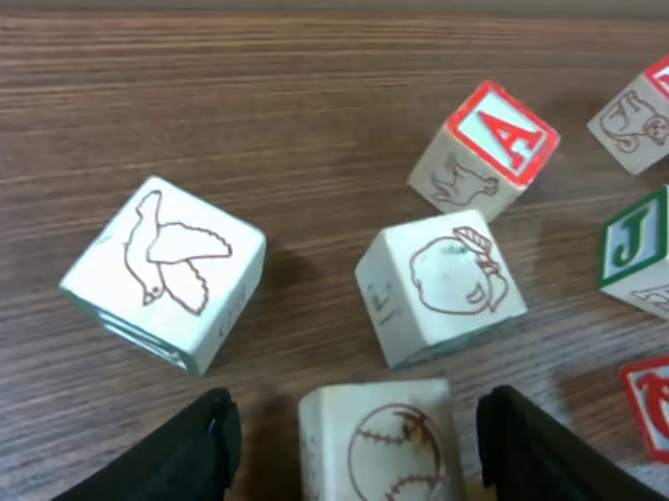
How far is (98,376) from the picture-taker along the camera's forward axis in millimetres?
112

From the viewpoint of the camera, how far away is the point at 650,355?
0.14m

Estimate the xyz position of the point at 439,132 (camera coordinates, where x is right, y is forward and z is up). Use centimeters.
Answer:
(3.0, 12.9, 3.4)

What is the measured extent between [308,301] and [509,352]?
0.06 m

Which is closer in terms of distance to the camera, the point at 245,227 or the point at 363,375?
the point at 245,227

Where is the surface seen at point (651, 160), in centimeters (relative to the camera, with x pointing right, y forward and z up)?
(12.5, 16.9, 3.6)

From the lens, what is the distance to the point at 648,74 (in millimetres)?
158

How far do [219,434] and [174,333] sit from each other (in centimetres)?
2.1

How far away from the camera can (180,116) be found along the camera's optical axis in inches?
5.78

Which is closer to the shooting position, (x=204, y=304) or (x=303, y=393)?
(x=204, y=304)

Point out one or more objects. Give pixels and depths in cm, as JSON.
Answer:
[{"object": "baseball cube", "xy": [378, 444], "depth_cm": 9.0}]

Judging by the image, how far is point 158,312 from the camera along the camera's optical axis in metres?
0.09

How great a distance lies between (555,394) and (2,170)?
17.1 centimetres

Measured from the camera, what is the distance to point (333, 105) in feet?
0.53

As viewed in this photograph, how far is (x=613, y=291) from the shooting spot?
0.15 metres

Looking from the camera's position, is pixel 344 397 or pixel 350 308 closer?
pixel 344 397

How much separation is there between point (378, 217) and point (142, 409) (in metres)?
0.09

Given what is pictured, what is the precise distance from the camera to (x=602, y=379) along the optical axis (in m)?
0.14
